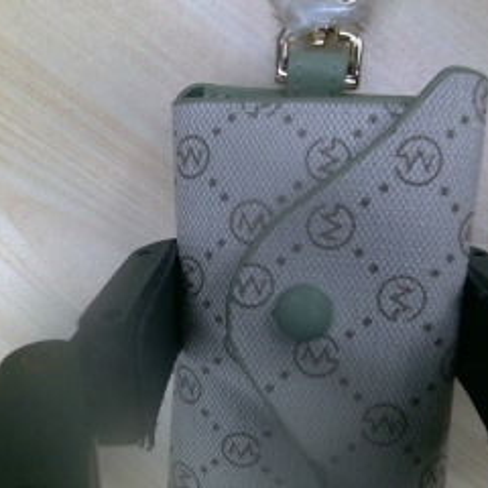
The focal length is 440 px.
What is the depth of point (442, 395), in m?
0.079
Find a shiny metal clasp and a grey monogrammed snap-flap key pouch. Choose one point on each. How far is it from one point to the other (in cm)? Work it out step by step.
Shiny metal clasp: pixel (334, 35), depth ≈ 8.2 cm
Grey monogrammed snap-flap key pouch: pixel (328, 181), depth ≈ 7.2 cm
Offset across the image ≈ 2.9 cm
Depth offset = 8.2 − 7.2 = 1.0 cm
Straight-line distance = √(offset across the image² + depth offset²) = √(2.9² + 1.0²) = 3.1 cm
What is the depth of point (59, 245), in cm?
12.3
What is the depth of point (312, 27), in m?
0.084
